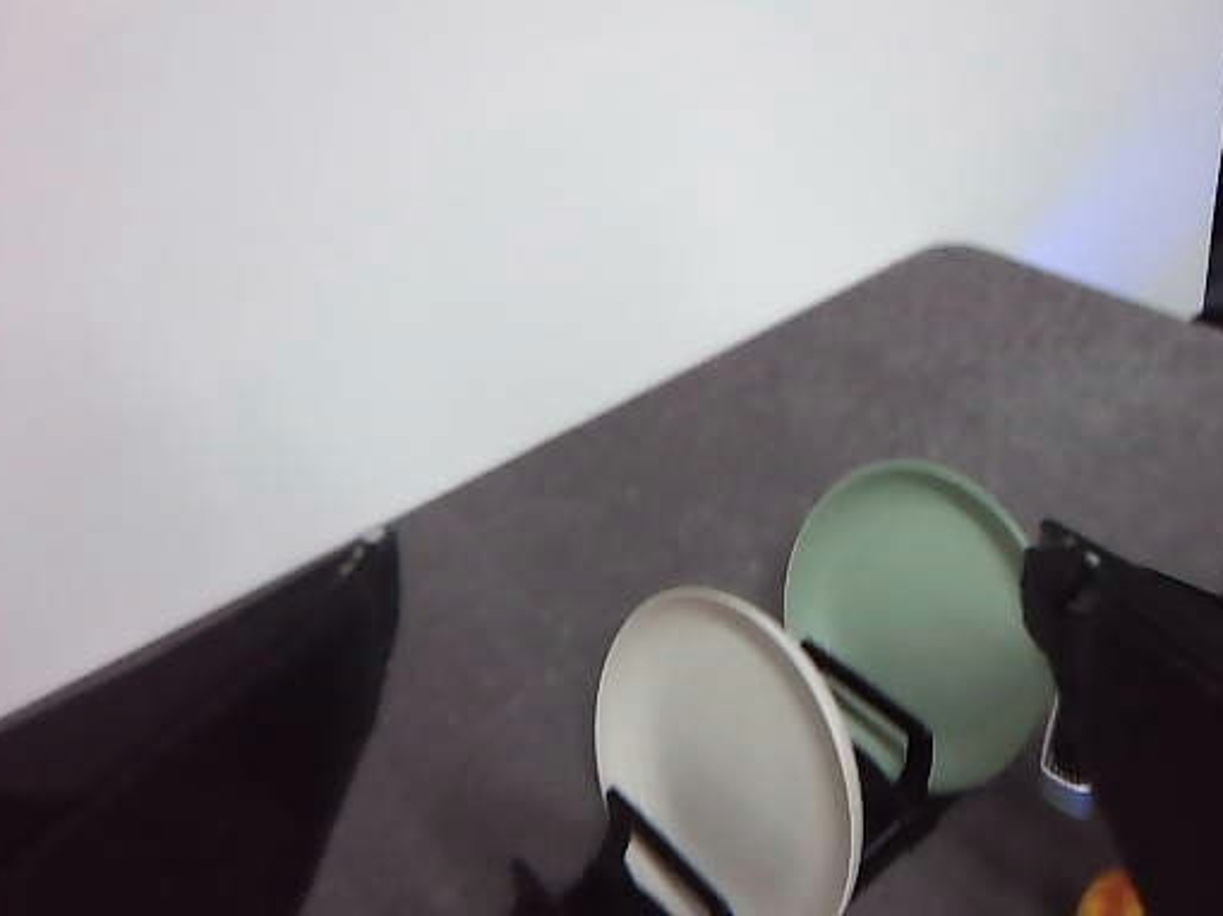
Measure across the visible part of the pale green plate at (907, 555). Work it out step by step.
Actual size: about 19.0 cm
Edge pixels: (828, 495), (1038, 725)
Size in pixels = sqrt((1038 - 828)^2 + (725 - 495)^2) = 311 px
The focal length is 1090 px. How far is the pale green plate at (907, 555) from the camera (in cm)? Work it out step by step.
Distance from the camera = focal length * actual size / size in pixels = 1090 * 19.0 / 311 = 66.6 cm
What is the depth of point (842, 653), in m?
0.719
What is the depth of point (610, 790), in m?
0.625
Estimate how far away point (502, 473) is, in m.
1.011
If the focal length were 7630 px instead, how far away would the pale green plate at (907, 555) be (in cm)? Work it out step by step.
Distance from the camera = focal length * actual size / size in pixels = 7630 * 19.0 / 311 = 466.1 cm
